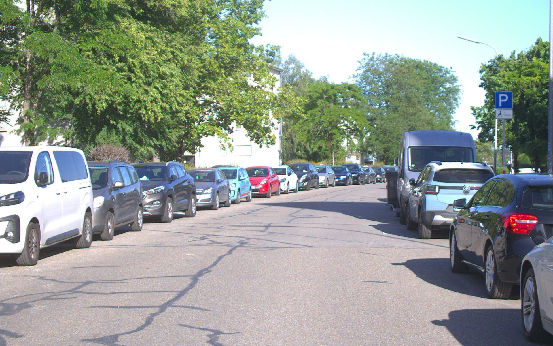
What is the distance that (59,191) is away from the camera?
53.1 ft

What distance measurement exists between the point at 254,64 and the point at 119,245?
167ft

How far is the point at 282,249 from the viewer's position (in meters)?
17.3

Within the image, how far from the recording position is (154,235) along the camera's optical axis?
21.0 metres

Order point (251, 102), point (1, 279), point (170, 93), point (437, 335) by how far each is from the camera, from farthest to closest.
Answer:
point (251, 102) > point (170, 93) > point (1, 279) > point (437, 335)

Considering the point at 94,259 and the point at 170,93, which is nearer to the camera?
the point at 94,259

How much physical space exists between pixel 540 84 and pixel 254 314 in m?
25.0

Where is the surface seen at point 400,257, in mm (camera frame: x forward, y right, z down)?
(15998, 2034, 1423)

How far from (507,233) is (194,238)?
10.0 m

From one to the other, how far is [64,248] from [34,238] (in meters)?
3.22

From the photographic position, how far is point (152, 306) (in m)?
10.3

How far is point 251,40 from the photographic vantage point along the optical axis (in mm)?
66073

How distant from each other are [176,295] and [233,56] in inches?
2110

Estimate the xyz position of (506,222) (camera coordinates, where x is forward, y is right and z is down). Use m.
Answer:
(10.75, 2.53, 0.57)

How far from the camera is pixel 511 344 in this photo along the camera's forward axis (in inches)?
332

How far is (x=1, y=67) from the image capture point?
35817 millimetres

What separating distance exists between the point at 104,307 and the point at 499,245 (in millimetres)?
4618

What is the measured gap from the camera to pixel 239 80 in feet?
211

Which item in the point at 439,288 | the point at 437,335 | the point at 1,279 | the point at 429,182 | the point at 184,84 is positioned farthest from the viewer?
the point at 184,84

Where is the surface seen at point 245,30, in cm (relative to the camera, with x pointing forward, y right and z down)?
(6594, -194, -920)

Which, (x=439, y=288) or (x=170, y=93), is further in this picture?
(x=170, y=93)

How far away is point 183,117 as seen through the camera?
59899 millimetres

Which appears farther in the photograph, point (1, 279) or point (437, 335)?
point (1, 279)
